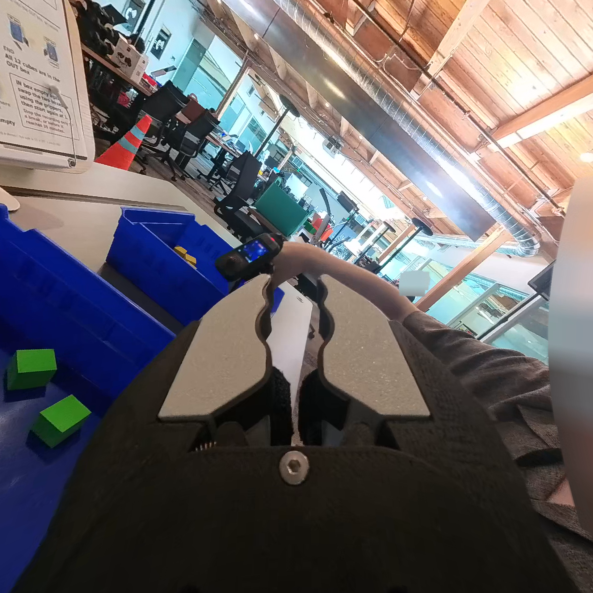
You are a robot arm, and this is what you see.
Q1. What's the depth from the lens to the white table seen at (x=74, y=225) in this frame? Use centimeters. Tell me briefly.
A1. Looks like 43 cm.

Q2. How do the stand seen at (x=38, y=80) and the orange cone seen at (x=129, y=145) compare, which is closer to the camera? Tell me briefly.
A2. The stand.

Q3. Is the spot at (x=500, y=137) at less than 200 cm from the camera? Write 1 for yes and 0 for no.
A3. 0

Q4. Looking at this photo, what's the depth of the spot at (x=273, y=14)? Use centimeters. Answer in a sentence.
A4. I'd estimate 358 cm.

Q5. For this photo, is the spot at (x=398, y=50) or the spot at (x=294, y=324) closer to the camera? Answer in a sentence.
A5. The nearer one is the spot at (x=294, y=324).

